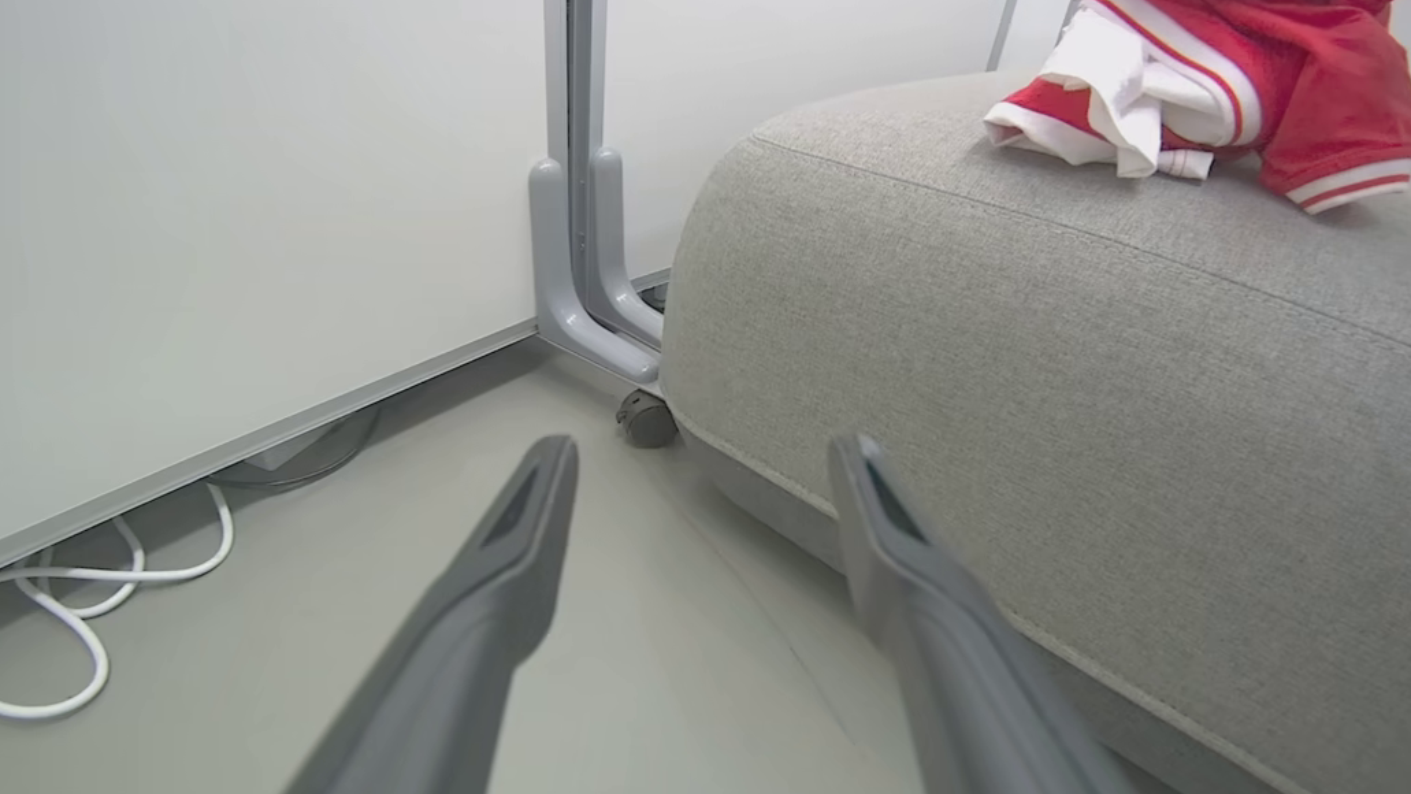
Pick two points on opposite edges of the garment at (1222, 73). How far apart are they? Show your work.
Real span ~ 15.3 cm
Endpoints: (1042, 73), (1408, 73)
Span in the image = 1408 - 1042 = 366 px
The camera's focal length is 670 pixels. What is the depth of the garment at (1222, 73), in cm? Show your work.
Distance = focal length * real span / span in the image = 670 * 15.3 / 366 = 28.0 cm
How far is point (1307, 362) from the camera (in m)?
0.267
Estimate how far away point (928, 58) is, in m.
1.153
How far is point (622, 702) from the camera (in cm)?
45.4
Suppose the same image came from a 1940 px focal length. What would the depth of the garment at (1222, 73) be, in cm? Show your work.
Distance = focal length * real span / span in the image = 1940 * 15.3 / 366 = 81.1 cm
